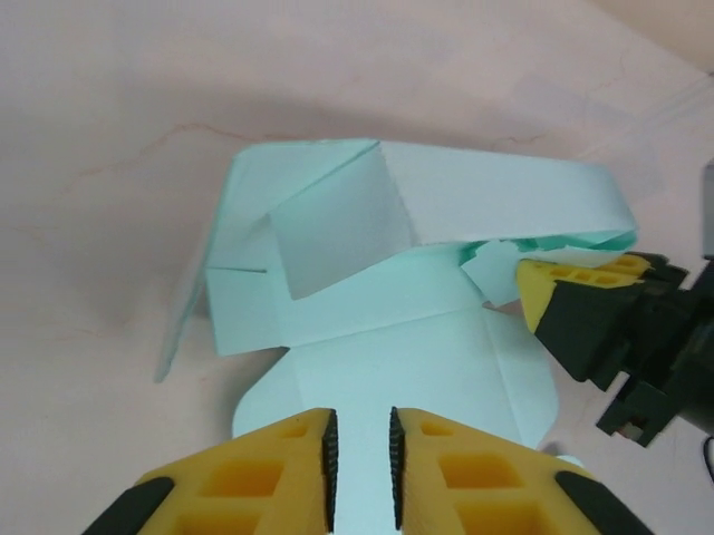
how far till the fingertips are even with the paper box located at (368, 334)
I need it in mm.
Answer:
132
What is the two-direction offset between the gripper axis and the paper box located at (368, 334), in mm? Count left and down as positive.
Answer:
(-4, 66)
